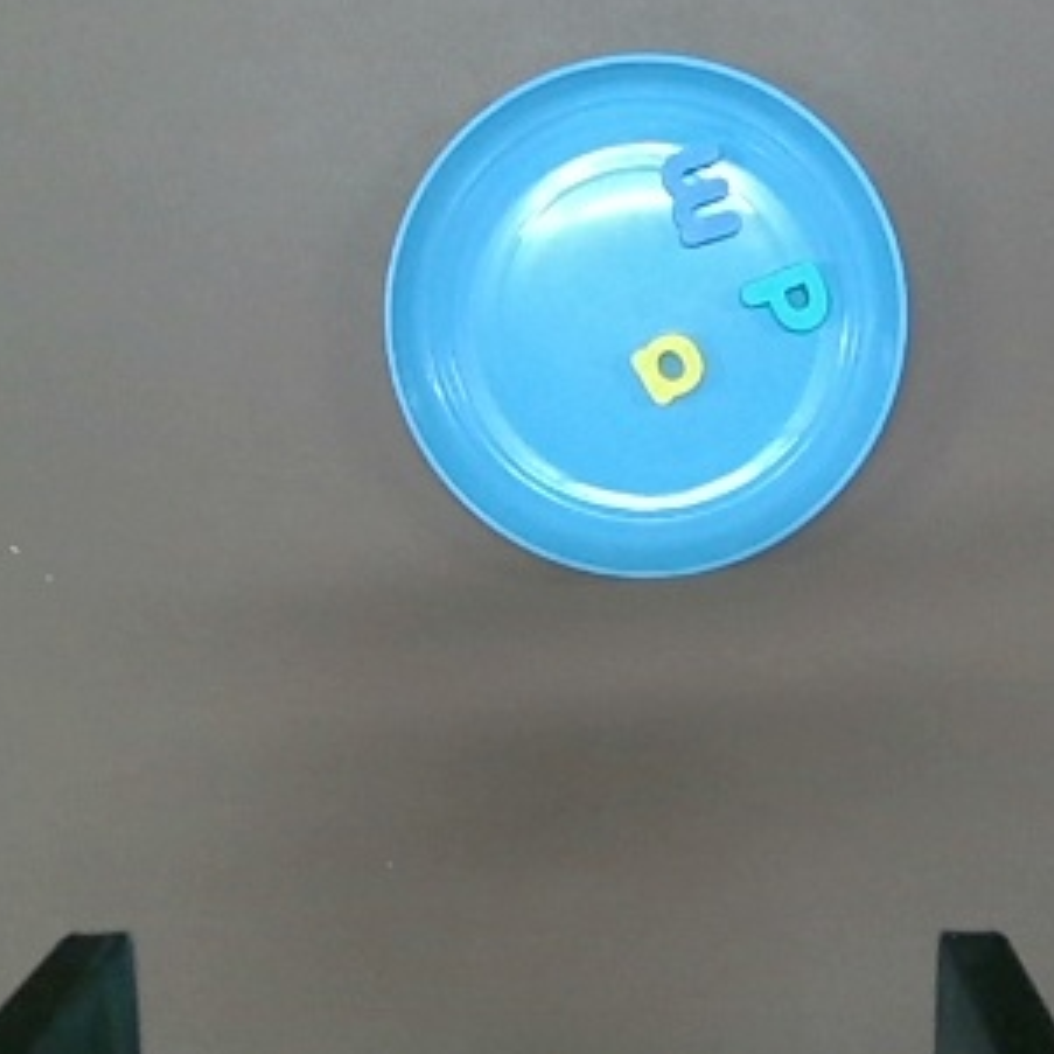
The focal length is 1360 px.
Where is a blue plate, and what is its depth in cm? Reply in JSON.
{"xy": [642, 309], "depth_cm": 53.1}
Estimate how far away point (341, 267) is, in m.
0.536
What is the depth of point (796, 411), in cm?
53.5
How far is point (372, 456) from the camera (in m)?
0.546
